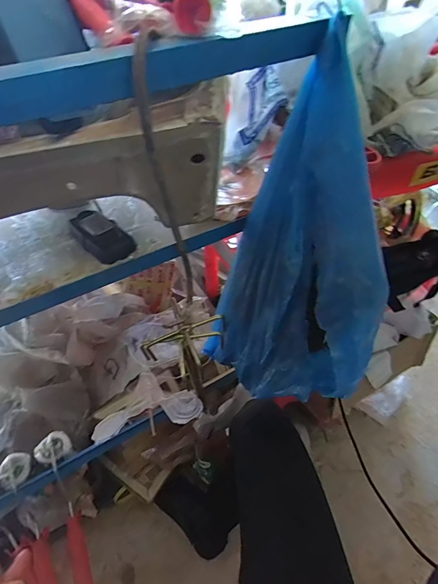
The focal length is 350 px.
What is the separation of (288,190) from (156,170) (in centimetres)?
15.1

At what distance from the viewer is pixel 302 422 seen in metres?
1.154

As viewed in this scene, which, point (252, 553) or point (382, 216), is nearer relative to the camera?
point (382, 216)

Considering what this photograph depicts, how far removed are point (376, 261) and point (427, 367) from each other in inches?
43.91

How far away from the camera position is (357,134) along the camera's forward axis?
33.8 cm

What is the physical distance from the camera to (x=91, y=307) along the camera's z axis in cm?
89.1

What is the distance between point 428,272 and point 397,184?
304 mm

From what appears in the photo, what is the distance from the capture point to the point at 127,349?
0.889 meters

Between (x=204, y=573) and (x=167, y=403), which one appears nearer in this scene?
(x=167, y=403)

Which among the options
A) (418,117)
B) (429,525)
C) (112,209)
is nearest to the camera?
(418,117)

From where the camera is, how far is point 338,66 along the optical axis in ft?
1.086

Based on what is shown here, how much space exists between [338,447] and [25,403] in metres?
0.921

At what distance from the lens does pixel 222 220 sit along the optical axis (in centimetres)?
45.0

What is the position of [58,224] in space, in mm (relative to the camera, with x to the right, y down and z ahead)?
(-229, -96, 501)

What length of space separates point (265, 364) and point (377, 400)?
840 millimetres

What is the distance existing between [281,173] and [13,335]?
2.309 feet

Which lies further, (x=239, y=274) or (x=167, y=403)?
(x=167, y=403)

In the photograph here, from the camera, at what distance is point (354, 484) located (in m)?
1.001

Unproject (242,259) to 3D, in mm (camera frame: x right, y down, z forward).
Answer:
(31, -43, 466)

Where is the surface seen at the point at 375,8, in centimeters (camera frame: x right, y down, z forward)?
(27.5, -50.0, 61.9)

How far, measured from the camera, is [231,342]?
1.737ft

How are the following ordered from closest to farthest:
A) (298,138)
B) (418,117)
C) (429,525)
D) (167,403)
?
(298,138)
(418,117)
(167,403)
(429,525)

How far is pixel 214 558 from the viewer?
942 mm
